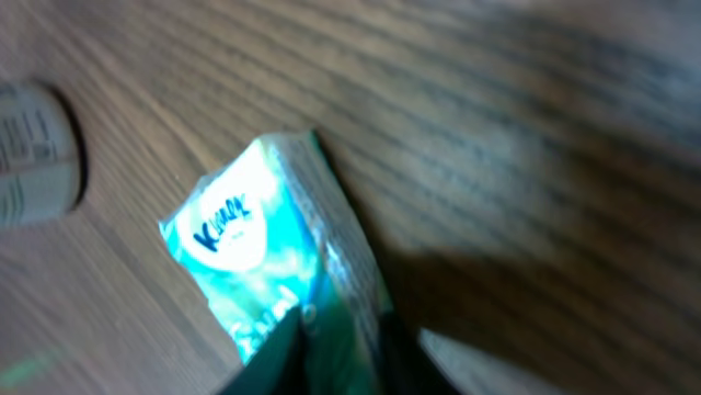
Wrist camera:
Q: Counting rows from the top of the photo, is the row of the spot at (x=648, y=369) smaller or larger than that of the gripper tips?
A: larger
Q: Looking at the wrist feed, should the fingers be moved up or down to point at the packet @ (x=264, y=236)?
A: up
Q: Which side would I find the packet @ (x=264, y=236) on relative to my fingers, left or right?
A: left
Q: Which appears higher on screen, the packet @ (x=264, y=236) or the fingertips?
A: the packet @ (x=264, y=236)
